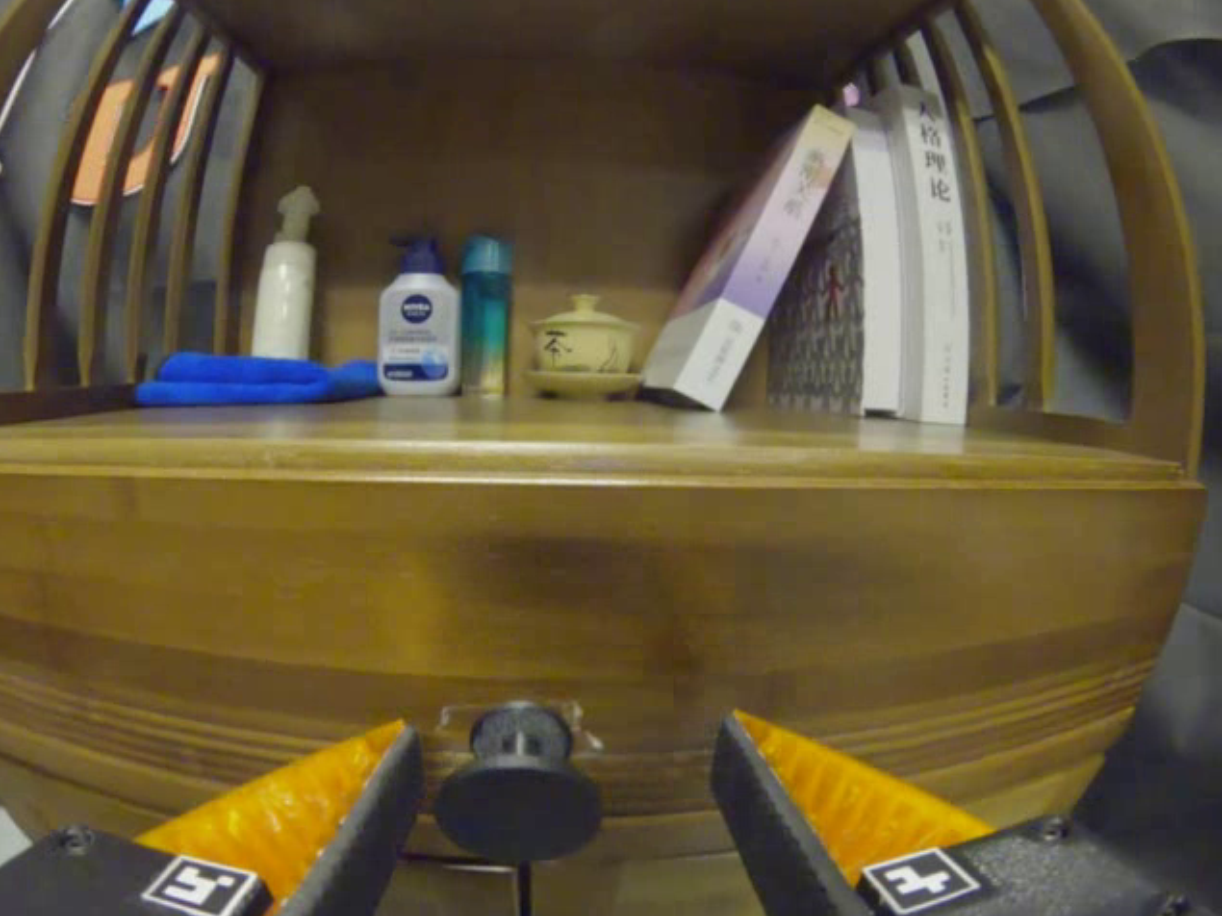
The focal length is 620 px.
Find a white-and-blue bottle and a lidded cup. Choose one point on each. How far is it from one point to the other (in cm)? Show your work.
White-and-blue bottle: pixel (416, 328), depth ≈ 43.9 cm
Lidded cup: pixel (582, 343), depth ≈ 41.1 cm
Difference in the image plane ≈ 12.5 cm
Depth difference = 43.9 − 41.1 = 2.8 cm
Straight-line distance = √(difference in the image plane² + depth difference²) = √(12.5² + 2.8²) = 12.8 cm
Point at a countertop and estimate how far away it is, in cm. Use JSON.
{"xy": [512, 439], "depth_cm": 15.6}
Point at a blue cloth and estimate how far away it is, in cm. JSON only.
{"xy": [245, 381], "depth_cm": 34.2}
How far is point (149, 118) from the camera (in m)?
0.27
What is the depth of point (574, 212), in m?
0.46
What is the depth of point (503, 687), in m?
0.15
